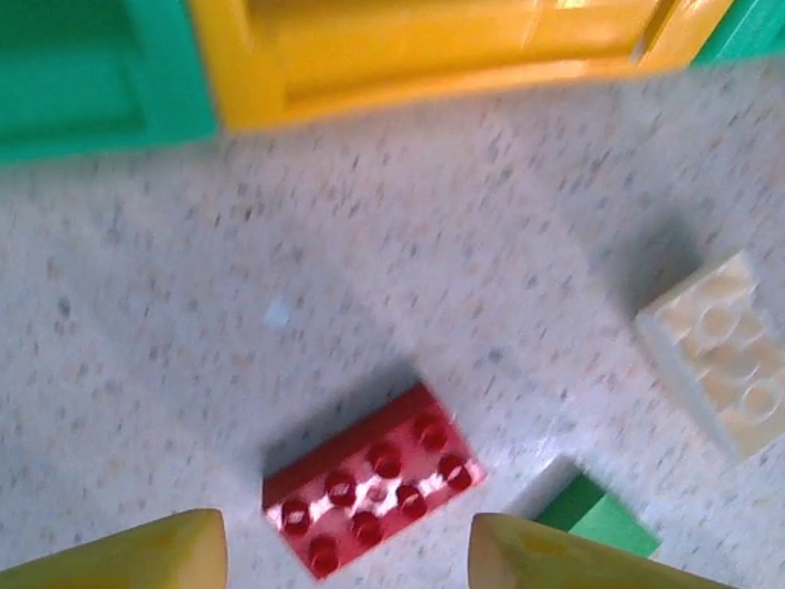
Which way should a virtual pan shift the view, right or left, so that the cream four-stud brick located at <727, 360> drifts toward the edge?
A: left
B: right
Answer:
A
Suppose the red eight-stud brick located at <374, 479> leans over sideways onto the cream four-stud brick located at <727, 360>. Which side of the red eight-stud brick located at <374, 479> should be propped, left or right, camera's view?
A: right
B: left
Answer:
A
